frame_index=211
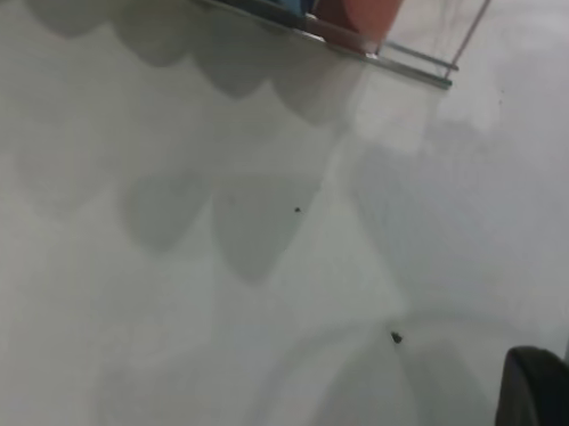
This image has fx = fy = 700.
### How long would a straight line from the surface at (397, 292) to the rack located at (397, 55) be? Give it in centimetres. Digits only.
13.5

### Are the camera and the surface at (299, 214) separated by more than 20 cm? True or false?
True

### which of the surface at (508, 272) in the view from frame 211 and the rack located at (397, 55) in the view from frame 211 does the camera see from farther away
rack located at (397, 55) in the view from frame 211

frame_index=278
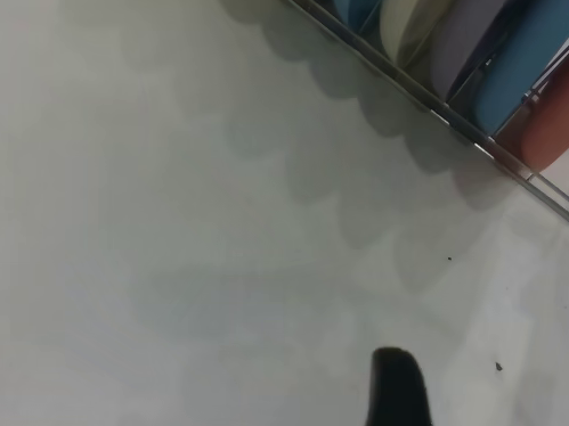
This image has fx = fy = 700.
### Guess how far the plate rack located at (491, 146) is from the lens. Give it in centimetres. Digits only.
45.2

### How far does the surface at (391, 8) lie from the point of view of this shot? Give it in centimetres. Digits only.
37.7

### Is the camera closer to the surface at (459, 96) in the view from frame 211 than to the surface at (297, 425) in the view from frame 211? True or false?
False

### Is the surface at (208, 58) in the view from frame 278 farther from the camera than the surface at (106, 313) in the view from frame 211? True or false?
True

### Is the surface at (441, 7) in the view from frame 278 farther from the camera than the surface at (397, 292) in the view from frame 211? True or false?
True

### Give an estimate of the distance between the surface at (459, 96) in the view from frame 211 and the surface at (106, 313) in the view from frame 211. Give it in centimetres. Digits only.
20.4

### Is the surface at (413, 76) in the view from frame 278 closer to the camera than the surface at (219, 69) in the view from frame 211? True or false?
False

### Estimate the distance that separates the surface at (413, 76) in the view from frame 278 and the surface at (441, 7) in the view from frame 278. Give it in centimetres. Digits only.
7.4

